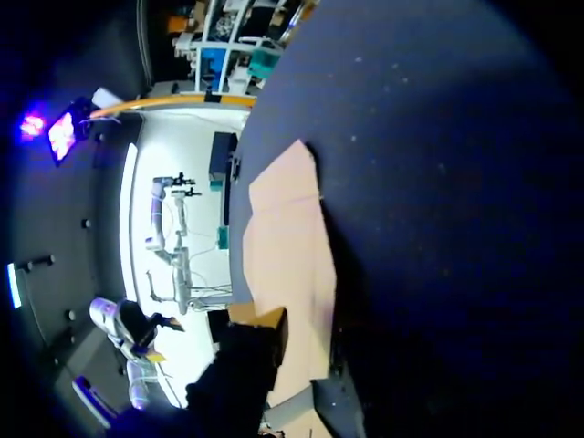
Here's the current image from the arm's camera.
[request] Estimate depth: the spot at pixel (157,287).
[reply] It's roughly 242.6cm from the lens.
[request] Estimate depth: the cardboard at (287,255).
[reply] It's roughly 15.5cm from the lens.
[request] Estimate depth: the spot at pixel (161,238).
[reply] It's roughly 103.4cm from the lens.
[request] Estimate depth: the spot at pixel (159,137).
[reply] It's roughly 228.0cm from the lens.
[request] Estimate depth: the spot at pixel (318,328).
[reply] It's roughly 10.9cm from the lens.
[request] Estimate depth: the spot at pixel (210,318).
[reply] It's roughly 168.1cm from the lens.
